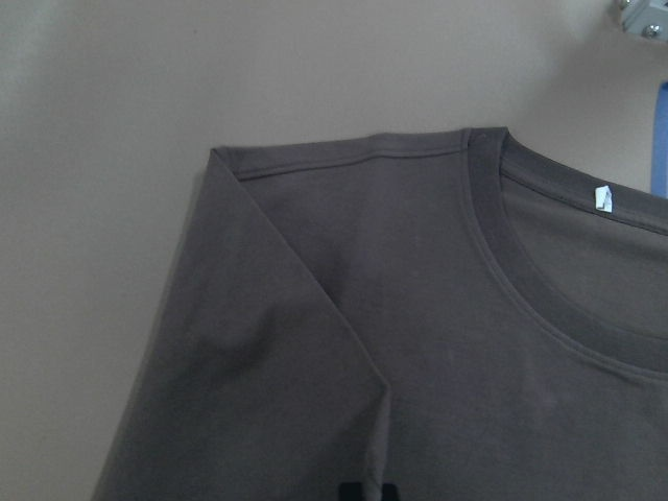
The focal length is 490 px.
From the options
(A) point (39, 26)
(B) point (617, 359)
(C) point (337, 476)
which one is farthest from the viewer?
(A) point (39, 26)

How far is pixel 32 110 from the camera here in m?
0.25

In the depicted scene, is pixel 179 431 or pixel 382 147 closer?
pixel 179 431

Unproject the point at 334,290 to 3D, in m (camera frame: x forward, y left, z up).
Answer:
(0.236, 0.000, -0.018)

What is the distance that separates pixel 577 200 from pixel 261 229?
172 mm

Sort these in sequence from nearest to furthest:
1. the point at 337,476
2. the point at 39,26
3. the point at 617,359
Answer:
the point at 337,476 → the point at 617,359 → the point at 39,26

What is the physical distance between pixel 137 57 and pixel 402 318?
201 mm

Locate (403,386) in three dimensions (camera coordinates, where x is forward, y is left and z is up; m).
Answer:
(0.223, -0.032, -0.061)

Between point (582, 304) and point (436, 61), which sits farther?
point (436, 61)

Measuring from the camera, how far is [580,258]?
0.839 feet

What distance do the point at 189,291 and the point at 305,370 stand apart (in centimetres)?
6.6

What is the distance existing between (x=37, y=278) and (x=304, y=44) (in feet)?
0.62

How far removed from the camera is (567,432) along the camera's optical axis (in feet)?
0.73

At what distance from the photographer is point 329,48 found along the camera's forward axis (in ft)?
0.93

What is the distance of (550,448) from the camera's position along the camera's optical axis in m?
0.22

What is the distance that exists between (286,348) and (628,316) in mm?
175

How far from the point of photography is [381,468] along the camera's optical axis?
0.21 metres

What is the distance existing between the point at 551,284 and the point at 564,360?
39 millimetres

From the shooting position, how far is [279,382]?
0.720 ft

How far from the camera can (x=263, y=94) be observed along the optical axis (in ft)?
0.88

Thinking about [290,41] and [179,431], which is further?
[290,41]

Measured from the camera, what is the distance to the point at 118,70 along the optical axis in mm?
263

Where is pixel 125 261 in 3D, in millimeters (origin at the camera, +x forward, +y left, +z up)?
(230, 99, -4)
